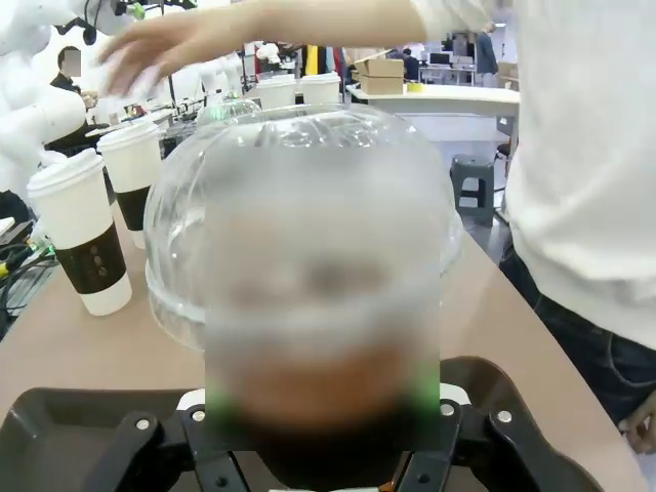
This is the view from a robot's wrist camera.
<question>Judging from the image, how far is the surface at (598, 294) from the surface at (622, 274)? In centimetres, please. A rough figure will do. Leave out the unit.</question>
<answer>5</answer>
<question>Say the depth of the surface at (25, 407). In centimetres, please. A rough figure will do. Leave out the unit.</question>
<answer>21</answer>
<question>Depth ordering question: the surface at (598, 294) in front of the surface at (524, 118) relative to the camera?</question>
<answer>yes</answer>
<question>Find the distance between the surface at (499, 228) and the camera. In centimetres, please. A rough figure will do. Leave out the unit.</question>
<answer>231</answer>
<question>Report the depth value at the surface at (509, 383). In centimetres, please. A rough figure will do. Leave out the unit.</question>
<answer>22</answer>
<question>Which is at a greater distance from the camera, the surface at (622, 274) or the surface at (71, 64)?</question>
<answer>surface at (71, 64)</answer>
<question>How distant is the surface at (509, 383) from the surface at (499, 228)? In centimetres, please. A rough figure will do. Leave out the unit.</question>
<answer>235</answer>
